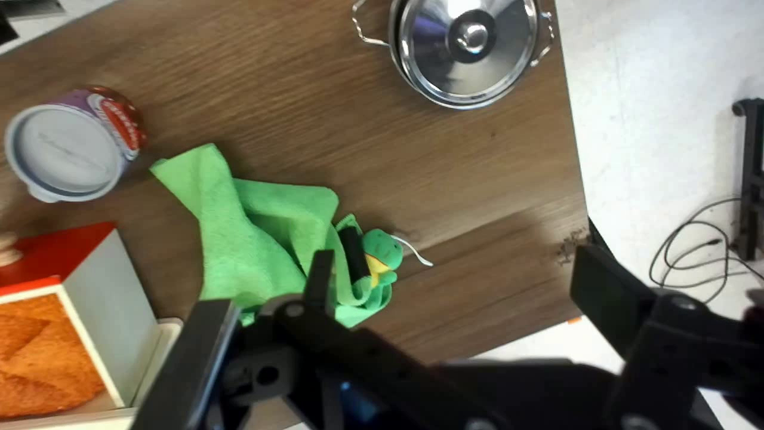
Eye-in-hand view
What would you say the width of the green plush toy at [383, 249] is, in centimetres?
3.4

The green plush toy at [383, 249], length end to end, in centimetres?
5.2

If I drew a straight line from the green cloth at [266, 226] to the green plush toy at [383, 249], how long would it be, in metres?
0.105

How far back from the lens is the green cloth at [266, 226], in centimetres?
37.7

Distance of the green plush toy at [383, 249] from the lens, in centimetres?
39.5

